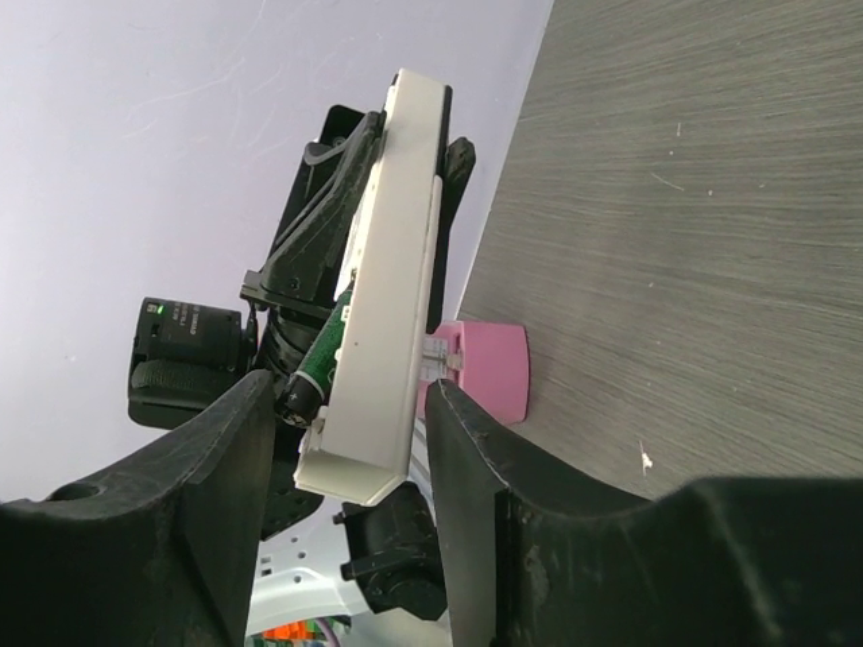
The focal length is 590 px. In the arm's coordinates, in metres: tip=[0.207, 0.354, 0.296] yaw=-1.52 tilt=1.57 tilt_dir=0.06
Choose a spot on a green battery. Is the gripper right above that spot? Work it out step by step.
Green battery: pixel (322, 359)
Going straight down, the gripper lands at: (349, 391)
Error right in the image ≈ 0.001 m
Error up in the image ≈ 0.006 m
Image right, in the arm's axes = (cos(yaw), sin(yaw)) = (cos(-1.52), sin(-1.52)) = (0.051, -0.999)
Image up, in the arm's axes = (-sin(yaw), cos(yaw)) = (0.999, 0.051)
Move = error right * image right + error up * image up = 0.001 * (0.051, -0.999) + 0.006 * (0.999, 0.051) = (0.006, -0.001) m
Goal = tip + move = (0.207, 0.354) + (0.006, -0.001) = (0.213, 0.353) m
Length of the move = sqrt(0.006^2 + (-0.001)^2) = 0.006 m
Lined up (within 0.02 m)? 0.006 < 0.02, so yes
